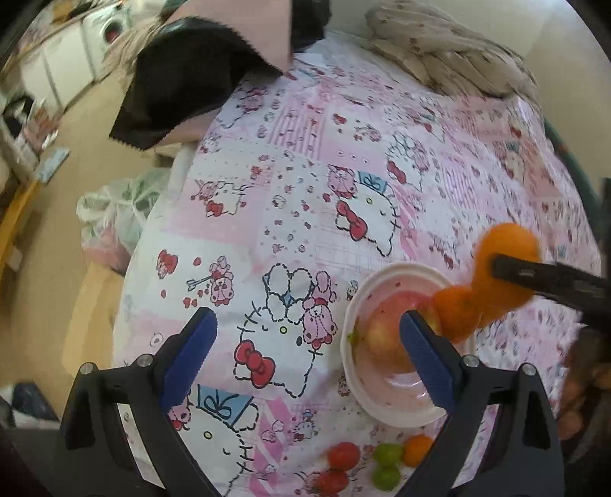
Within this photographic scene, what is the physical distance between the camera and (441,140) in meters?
0.44

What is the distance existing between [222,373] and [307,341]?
0.09 m

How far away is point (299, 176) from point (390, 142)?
8.33 inches

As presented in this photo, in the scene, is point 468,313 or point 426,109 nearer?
point 468,313

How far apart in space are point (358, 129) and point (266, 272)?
1.015ft

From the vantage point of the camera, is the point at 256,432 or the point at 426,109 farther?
the point at 426,109

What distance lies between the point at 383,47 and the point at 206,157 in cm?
96.2

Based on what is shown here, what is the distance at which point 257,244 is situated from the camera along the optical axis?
0.26 m

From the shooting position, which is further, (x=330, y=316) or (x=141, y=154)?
(x=141, y=154)

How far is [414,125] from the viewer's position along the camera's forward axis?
443 mm

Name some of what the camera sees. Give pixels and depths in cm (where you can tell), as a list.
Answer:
- smaller orange [458,314]: 19.6 cm
- Hello Kitty cloth [306,191]: 30.2 cm
- folded blanket [452,60]
- red apple [383,330]: 19.5 cm
- held orange [510,245]: 14.0 cm

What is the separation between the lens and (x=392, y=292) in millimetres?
270

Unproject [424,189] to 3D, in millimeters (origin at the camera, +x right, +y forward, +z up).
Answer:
(211, 371, 104)

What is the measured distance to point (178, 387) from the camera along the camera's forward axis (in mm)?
67

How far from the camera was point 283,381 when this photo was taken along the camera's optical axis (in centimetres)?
19.7

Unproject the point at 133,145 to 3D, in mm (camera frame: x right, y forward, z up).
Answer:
(-312, 315, 184)

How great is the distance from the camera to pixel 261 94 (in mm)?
346

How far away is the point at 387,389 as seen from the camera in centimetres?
21.8
